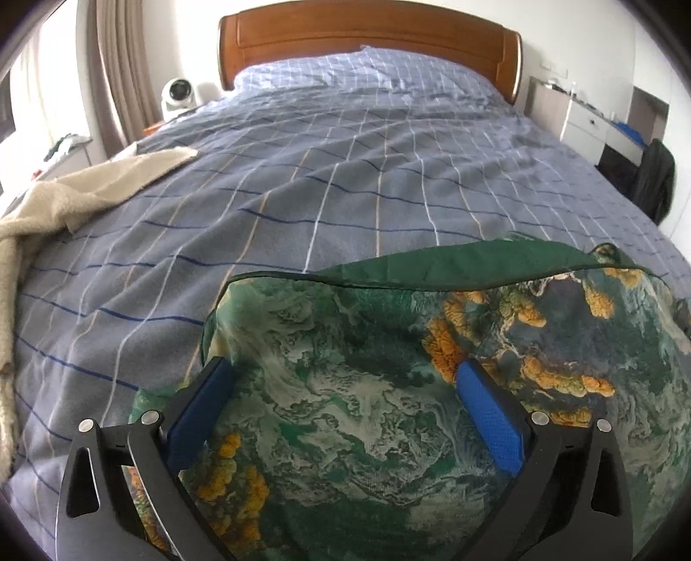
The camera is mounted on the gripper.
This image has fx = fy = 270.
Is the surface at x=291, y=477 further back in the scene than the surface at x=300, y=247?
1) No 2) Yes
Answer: 1
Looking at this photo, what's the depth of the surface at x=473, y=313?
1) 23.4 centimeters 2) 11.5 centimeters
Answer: 2
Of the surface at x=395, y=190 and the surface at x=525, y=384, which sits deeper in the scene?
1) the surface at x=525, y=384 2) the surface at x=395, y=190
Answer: 2
